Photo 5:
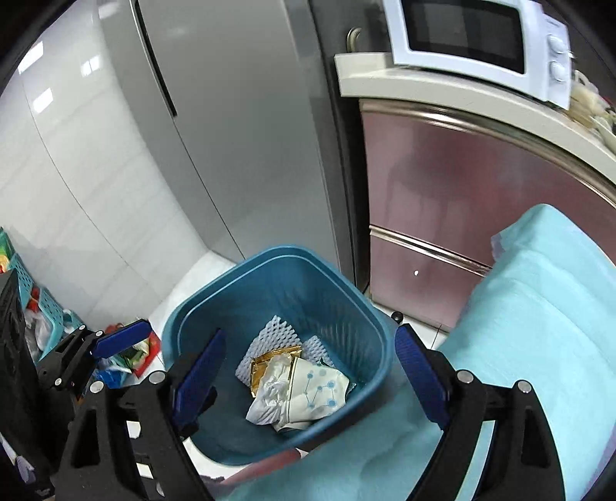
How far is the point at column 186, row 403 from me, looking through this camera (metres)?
0.064 meters.
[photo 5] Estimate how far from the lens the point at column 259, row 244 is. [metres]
0.918 meters.
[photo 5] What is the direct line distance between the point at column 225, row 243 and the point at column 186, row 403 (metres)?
1.161 meters.
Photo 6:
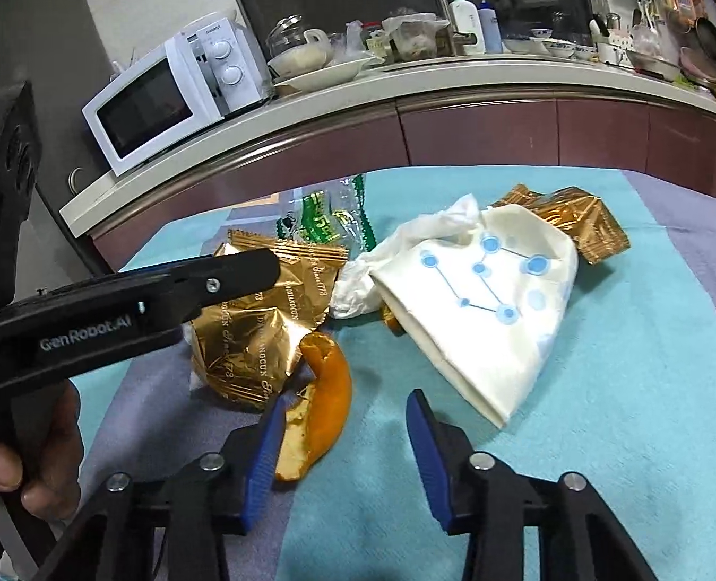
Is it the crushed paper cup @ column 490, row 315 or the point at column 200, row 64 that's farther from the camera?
The point at column 200, row 64.
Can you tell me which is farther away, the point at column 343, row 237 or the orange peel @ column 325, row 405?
The point at column 343, row 237.
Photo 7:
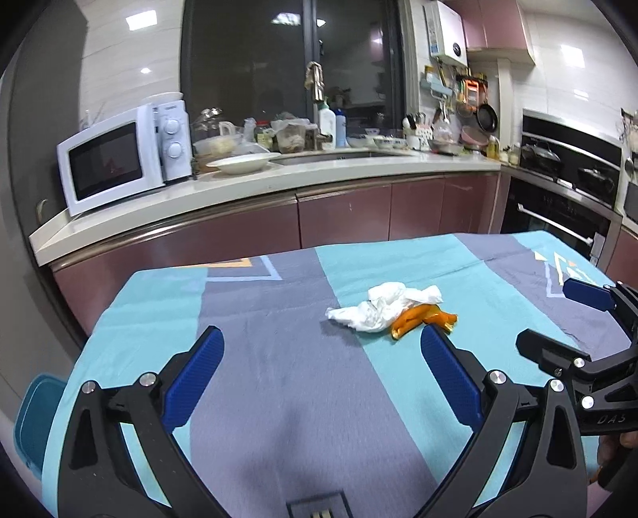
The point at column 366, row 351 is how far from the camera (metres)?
0.220 meters.
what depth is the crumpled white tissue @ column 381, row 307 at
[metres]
0.238 meters.
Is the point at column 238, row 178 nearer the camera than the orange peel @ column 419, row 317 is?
No.
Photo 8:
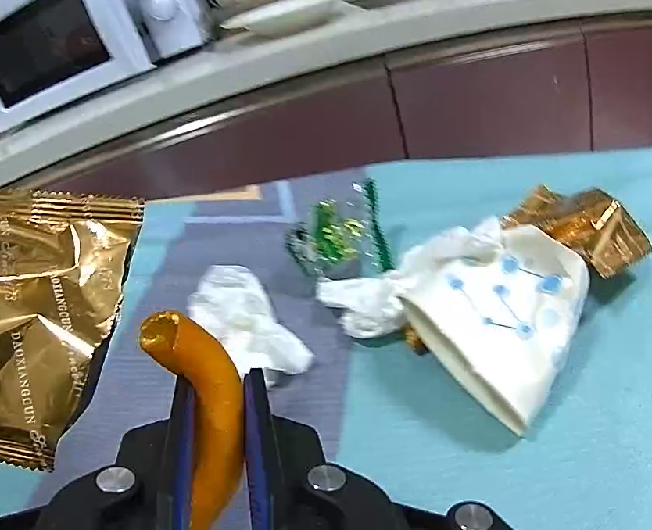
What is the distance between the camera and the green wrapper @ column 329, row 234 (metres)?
0.298 meters.
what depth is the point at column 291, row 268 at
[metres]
0.331 meters.
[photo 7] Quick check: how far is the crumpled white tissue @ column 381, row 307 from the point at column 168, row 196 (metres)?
0.524 meters.
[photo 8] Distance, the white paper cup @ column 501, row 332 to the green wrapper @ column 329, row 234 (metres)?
0.133 meters.
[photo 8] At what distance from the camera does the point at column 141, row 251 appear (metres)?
0.404 meters.
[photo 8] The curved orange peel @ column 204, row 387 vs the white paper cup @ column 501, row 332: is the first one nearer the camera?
Yes.
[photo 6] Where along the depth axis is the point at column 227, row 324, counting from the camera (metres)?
0.155 meters.
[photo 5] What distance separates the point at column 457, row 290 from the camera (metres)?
0.545 meters.
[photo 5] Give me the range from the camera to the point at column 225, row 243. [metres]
1.147 meters.
